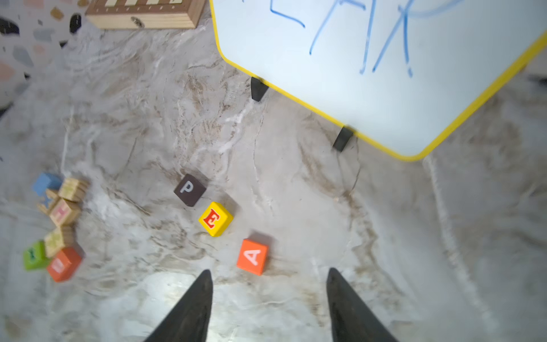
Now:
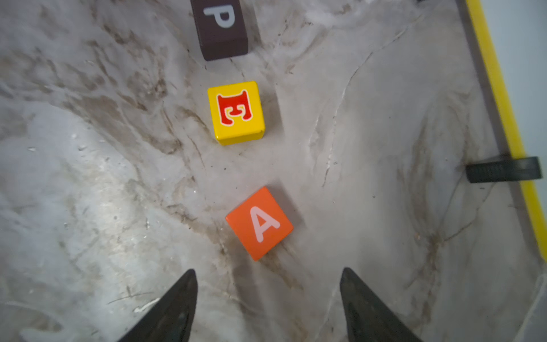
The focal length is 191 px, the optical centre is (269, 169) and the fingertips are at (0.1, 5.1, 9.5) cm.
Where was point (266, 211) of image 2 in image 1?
[250, 249]
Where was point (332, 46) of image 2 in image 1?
[237, 153]
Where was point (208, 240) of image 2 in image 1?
[239, 283]
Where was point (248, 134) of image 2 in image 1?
[223, 223]
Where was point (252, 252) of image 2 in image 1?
[256, 272]
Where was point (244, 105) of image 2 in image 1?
[214, 214]
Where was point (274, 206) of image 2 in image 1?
[252, 244]
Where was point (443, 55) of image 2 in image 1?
[286, 110]
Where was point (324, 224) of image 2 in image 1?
[286, 232]
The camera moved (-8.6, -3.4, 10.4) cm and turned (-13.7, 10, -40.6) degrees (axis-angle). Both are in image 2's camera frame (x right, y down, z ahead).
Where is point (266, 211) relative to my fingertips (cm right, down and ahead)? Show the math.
In image 1: (250, 249)
Lens distortion: small, but non-square pixels can throw off triangulation
Depth by eye ≈ 11.1 cm
Right of the camera = (x - centre x) * depth / focal length = (266 - 269) * 11.1 / 191 = -0.2 cm
Down from the camera = (y - centre y) * depth / focal length = (211 - 169) * 11.1 / 191 = 2.4 cm
From the fingertips = (right, down, depth) - fingertips = (-0.2, 2.4, 11.1) - (0.1, 5.1, 9.5) = (-0.3, -2.7, 1.6) cm
If I closed now, would that point be between the fingertips? no
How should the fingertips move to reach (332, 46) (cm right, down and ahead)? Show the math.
In image 1: (237, 153)
Lens distortion: small
With the camera's turn undone = (237, 153) rotated by (13.7, -10, 40.6) degrees = (238, 76)
Shift in x = 238 - 332 = -94 px
Pixels from centre = 238 - 269 = -31 px
Depth = (focal length * move right - pixels from centre * move ahead) / shift = (191 * (-8.6) - (-31) * 10.4) / (-94) = (-1642.6 - (-322.4)) / (-94) = -1320.2 / (-94) = 14.0 cm
Right of the camera ≈ 4.6 cm
Down from the camera ≈ -8.4 cm
From the fingertips = (right, down, depth) - fingertips = (4.6, -8.4, 14.0) - (0.1, 5.1, 9.5) = (4.5, -13.5, 4.5) cm
If I closed now, would that point be between the fingertips? no
